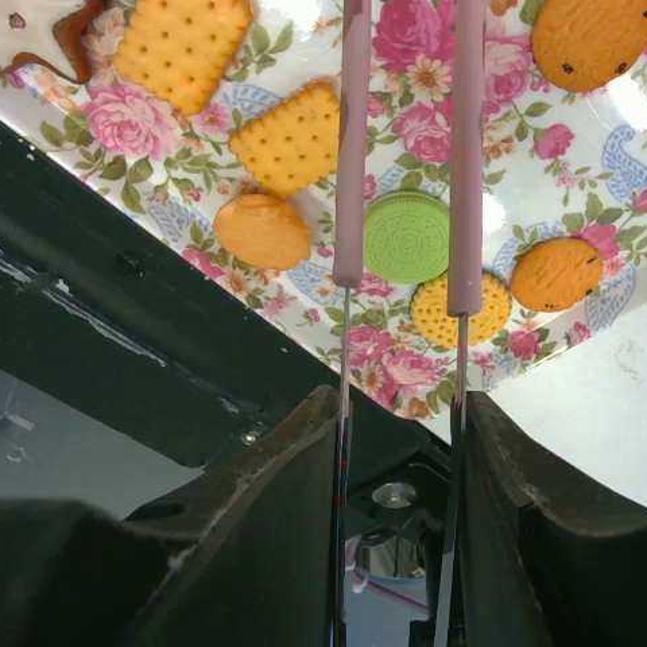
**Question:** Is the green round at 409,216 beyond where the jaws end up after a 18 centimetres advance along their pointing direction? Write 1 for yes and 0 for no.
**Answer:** 0

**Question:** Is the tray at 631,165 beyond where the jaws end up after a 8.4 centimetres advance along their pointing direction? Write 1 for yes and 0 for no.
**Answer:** 1

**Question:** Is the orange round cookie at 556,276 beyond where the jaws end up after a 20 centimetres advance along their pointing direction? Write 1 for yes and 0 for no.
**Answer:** 0

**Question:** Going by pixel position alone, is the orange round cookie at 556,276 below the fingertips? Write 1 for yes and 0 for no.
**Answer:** 0

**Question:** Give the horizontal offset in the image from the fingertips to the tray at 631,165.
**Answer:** 9.6 centimetres right

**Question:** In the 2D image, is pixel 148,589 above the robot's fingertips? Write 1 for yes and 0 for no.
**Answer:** 0

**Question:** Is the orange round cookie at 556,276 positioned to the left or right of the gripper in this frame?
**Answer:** right

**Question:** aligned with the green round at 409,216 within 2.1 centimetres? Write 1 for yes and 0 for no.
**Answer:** 0

